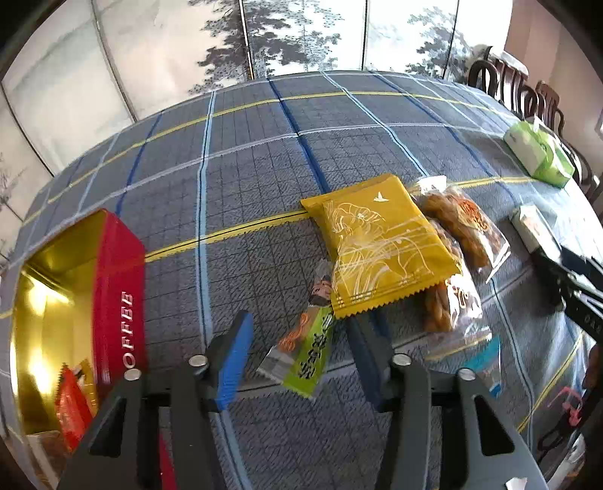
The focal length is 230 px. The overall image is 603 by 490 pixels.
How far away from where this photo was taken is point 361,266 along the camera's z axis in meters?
0.117

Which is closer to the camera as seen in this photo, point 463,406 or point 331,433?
point 463,406

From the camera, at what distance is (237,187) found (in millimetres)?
187

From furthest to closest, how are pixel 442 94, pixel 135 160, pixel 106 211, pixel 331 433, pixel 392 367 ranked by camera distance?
pixel 442 94
pixel 135 160
pixel 106 211
pixel 331 433
pixel 392 367

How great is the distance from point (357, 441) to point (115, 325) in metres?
0.151

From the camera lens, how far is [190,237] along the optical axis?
0.164m

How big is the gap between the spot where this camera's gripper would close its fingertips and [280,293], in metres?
0.020

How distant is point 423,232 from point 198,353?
150 mm

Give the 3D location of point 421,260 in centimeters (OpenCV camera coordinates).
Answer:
(6.4, 0.2, 11.2)

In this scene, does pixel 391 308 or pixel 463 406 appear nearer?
pixel 463 406

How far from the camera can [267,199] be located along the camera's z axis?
0.177 m

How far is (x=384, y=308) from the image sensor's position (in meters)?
0.131

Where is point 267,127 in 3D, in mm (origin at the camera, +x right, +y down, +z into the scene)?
(-38, -146, 233)

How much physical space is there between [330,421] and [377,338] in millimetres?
59

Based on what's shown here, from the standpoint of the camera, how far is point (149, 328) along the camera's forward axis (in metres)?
0.130

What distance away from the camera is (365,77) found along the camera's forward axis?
1.075 feet

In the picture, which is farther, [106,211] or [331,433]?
[106,211]

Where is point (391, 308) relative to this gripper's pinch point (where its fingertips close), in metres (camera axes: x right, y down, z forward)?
(0.055, -0.003, 0.000)

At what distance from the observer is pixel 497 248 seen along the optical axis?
0.420ft

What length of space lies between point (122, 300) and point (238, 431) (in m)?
0.106

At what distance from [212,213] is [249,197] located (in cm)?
3.3

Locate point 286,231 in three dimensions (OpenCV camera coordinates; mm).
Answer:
(-9, -18, 162)

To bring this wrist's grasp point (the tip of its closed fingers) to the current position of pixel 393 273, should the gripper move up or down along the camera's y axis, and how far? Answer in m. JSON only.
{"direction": "up", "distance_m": 0.026}

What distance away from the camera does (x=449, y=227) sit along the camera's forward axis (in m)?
0.143

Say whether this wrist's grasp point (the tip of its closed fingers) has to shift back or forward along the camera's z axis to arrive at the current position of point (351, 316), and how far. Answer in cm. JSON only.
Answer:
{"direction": "back", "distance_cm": 2.0}

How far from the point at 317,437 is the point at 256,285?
0.325ft

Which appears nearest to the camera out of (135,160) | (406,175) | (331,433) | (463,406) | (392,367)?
(463,406)
